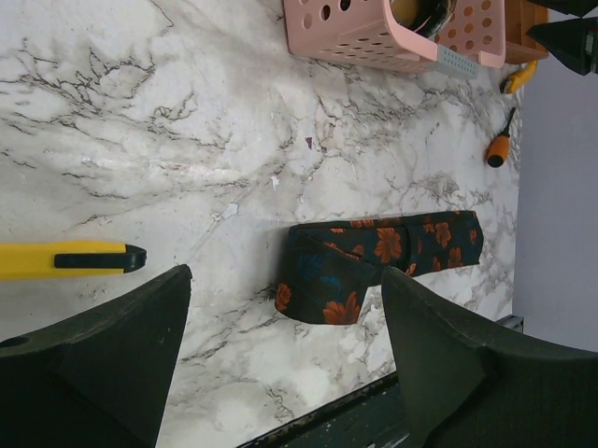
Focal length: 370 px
(1) Would the yellow handle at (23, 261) have to move rightward in the picture to reach its centre?
Solution: yes
(2) In the camera image, does the yellow handle fail to be on the gripper's right?
Solution: yes
